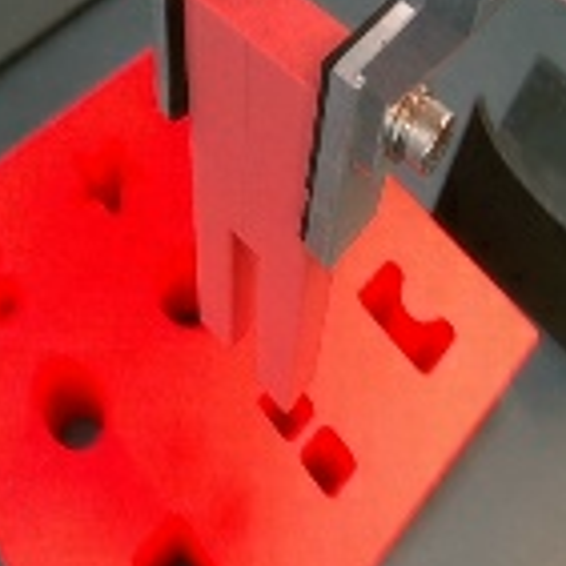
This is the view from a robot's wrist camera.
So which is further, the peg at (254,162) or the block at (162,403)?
It would be the block.
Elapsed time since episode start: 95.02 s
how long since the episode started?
95.02 s
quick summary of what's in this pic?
A gripper is holding a pinkish-red two-pronged peg over a red board with variously shaped holes.
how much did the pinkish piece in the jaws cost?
Can't tell from the photo.
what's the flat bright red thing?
A board with shaped holes
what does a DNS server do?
It translates domain names into IP addresses.
